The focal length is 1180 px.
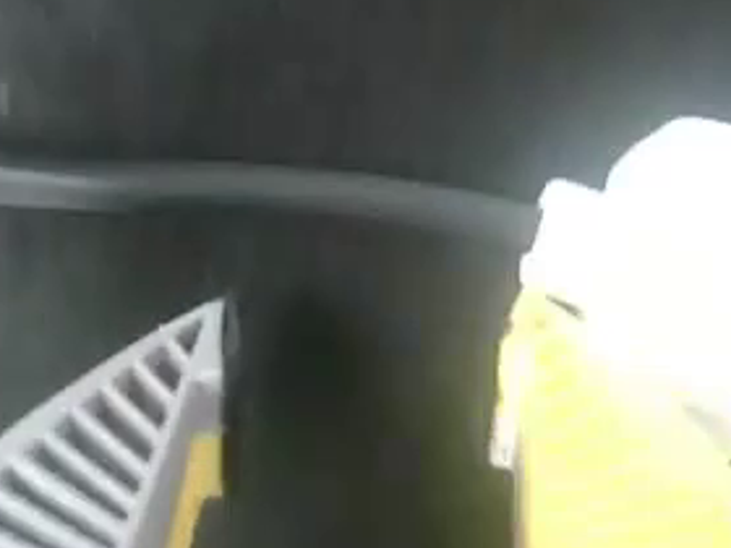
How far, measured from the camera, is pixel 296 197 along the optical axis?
14.0cm

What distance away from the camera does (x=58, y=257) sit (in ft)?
0.450

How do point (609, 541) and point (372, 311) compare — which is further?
point (372, 311)

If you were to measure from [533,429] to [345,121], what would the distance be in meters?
0.046

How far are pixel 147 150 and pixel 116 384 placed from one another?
0.034 meters

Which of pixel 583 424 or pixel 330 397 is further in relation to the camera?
pixel 330 397

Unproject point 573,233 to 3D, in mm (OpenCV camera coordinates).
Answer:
(24, -5, 137)

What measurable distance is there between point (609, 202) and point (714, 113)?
20mm

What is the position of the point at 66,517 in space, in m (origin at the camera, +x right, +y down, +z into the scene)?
(-0.024, 0.020, 0.099)

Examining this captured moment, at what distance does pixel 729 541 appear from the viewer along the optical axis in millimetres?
96

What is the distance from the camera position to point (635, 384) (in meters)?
0.117

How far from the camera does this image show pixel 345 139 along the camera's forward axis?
5.51 inches

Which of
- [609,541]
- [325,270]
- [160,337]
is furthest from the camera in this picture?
[325,270]

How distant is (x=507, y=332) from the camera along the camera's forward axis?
14.4 cm

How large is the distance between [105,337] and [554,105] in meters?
0.060

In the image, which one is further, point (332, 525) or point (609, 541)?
point (332, 525)

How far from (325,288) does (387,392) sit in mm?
15

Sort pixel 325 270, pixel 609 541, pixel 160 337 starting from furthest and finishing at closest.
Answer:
pixel 325 270
pixel 160 337
pixel 609 541

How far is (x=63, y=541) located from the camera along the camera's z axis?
9.5cm

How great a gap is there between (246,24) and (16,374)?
0.159 ft

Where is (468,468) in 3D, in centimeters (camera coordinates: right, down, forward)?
(1.2, 2.3, 14.5)

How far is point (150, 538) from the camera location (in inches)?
3.96

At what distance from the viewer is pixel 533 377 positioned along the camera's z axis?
12.1cm
